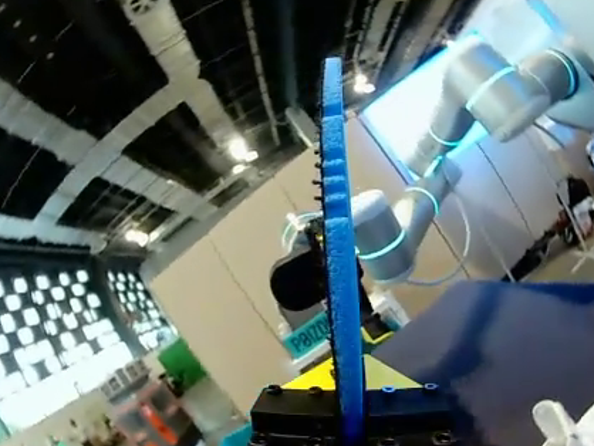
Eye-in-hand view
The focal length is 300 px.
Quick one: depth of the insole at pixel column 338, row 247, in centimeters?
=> It's 7.8 centimeters away.
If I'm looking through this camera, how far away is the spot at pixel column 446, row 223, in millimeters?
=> Approximately 2115 millimeters.
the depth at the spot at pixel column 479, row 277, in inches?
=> It's roughly 81.0 inches from the lens.
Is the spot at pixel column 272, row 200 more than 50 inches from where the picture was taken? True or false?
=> True.
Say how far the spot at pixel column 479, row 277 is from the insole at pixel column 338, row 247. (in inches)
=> 97.8 inches
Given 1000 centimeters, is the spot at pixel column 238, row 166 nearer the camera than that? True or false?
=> True.
